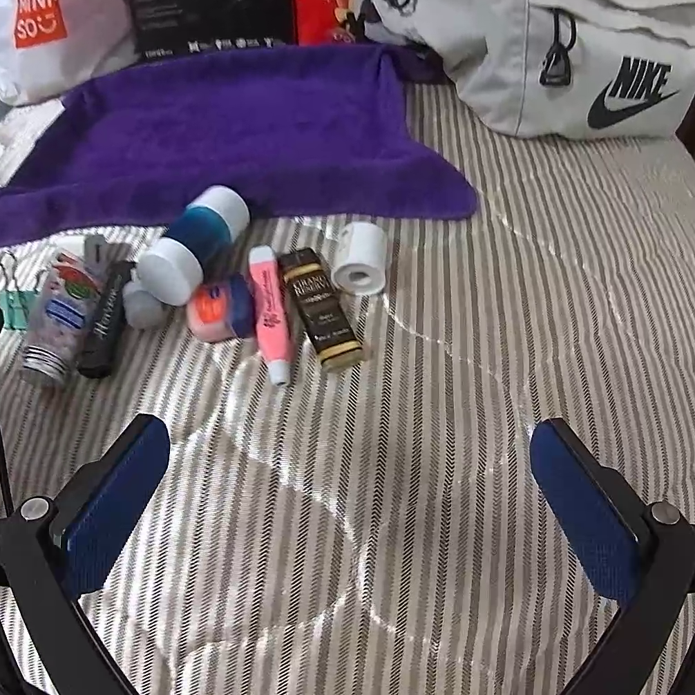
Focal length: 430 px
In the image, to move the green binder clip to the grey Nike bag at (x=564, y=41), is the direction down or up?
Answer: Up
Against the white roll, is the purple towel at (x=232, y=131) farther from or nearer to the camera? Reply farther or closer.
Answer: Farther
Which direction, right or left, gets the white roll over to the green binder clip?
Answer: Left
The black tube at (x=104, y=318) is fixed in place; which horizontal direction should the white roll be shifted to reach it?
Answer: Left
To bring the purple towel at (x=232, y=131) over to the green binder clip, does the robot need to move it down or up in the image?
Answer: Down
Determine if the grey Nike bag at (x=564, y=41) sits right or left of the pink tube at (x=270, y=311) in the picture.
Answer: Right
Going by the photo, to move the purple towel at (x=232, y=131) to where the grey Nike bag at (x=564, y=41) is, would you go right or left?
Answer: Right
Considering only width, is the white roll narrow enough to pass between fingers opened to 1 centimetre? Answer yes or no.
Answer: No
